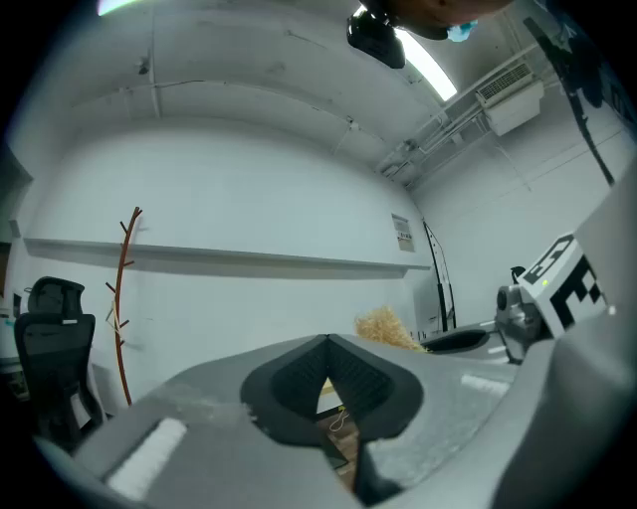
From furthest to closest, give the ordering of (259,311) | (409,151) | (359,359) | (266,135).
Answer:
(409,151) > (266,135) > (259,311) > (359,359)

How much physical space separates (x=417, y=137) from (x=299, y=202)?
66.98 inches

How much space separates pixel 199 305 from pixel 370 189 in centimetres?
203.3

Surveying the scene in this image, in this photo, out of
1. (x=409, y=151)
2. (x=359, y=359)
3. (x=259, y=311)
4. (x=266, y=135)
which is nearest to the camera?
(x=359, y=359)

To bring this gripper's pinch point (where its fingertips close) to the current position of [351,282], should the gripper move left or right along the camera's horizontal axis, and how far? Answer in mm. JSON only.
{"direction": "right", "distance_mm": 281}

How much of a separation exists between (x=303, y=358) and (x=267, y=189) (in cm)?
127.9

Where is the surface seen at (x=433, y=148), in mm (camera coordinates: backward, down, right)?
(-1399, -1403, 1446)

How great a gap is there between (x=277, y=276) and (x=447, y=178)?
244.5 cm

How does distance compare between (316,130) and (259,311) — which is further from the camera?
(316,130)

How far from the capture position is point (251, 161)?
3.641 feet

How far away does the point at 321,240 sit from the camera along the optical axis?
1.20m

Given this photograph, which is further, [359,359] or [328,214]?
[328,214]

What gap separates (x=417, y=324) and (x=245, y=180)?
238.1 centimetres

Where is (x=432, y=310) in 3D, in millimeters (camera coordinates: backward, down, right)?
(-1768, 751, 1576)

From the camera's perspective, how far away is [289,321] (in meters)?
1.07

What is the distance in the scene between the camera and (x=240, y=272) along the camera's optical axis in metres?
1.02

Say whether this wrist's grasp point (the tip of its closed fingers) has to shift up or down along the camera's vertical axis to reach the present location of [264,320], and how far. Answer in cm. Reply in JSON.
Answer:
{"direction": "down", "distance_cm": 40.5}

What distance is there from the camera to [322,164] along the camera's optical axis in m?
1.46

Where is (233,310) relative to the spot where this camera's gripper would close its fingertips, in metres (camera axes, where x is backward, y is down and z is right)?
(-0.829, 0.321, -0.621)

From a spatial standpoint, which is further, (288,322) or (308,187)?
(308,187)

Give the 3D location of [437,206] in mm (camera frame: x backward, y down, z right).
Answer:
(-1745, -726, 1646)

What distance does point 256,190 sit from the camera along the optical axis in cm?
107.4

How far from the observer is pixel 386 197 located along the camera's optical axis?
1.78 metres

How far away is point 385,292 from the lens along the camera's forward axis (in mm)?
1498

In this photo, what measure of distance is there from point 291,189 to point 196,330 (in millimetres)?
1309

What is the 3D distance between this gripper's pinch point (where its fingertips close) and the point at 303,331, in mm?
1118

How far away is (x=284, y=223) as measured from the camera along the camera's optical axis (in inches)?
43.59
